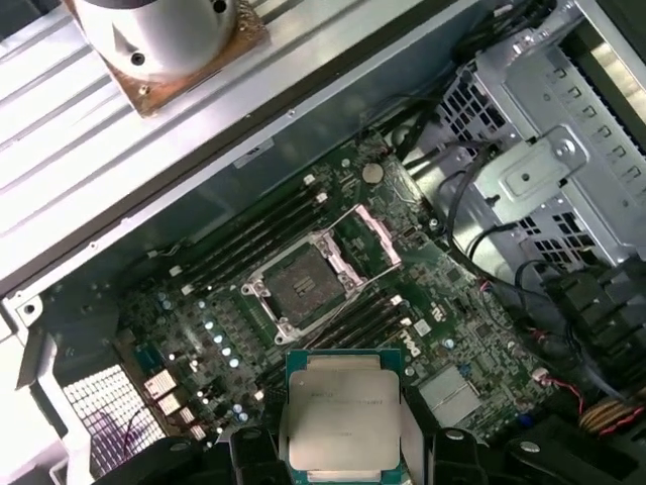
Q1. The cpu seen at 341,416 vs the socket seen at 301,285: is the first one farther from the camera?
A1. nope

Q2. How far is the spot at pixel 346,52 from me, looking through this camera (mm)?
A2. 236 mm

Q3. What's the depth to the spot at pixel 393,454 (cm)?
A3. 15.1 cm

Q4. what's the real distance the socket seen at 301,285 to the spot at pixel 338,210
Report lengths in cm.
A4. 7.9 cm

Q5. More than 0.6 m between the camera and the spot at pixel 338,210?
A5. nope

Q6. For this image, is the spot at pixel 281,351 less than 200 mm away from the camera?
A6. nope

